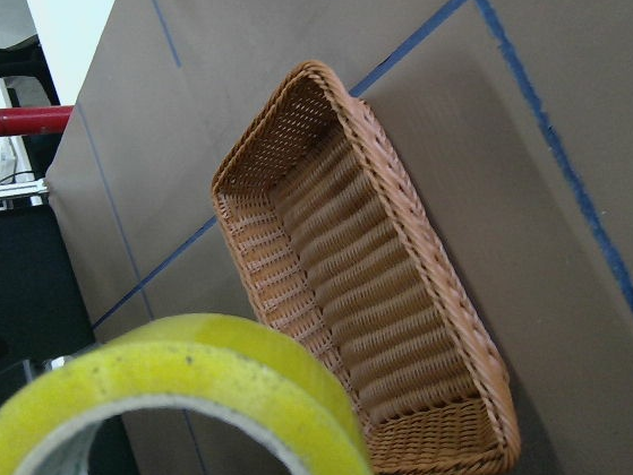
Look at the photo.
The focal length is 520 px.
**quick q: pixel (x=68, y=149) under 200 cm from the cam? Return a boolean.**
True

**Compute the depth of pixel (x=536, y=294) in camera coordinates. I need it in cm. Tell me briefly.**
From the lens, pixel (x=536, y=294) is about 39.0 cm away.

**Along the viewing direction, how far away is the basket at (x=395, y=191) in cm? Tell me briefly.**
The depth of the basket at (x=395, y=191) is 39.4 cm.

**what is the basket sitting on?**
it's sitting on a brownish surface marked with blue lines.

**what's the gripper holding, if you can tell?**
looks like a roll of yellow tape

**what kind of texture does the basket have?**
woven, wicker-like

